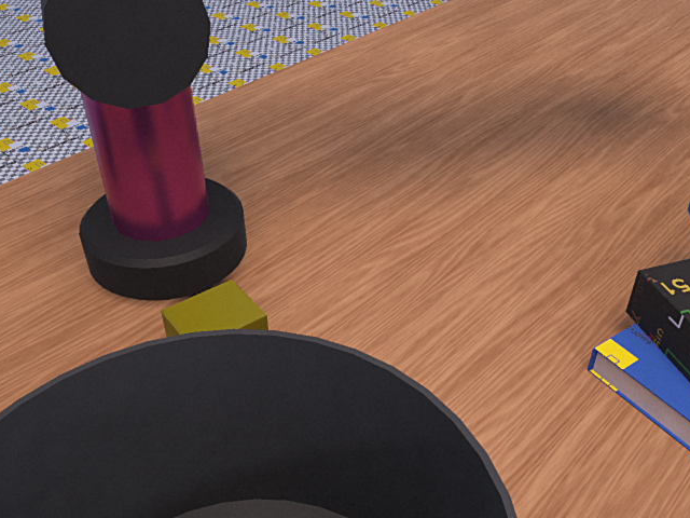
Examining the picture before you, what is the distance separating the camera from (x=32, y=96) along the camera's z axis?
268.5cm

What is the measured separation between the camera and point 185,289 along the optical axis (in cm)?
48.8

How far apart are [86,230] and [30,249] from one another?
0.070 m

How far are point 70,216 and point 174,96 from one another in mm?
185

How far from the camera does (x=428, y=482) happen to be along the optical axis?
29.7cm

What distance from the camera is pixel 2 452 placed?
0.274 metres

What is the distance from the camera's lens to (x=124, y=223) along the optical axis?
1.591 ft

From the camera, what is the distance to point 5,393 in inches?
16.94

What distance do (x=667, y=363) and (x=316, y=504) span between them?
0.215 meters

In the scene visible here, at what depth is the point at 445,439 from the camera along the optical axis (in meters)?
0.273

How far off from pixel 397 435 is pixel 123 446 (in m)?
0.119

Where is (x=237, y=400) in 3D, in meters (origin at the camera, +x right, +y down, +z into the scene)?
(-0.047, 0.063, 0.325)

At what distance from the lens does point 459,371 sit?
43.9 centimetres

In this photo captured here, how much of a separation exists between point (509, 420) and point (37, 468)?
0.801 ft

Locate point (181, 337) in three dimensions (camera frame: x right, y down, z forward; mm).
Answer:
(-66, 32, 300)

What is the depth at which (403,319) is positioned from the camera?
0.475 metres

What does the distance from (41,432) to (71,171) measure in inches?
15.12

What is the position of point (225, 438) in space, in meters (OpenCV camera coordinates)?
(-0.055, 0.083, 0.339)
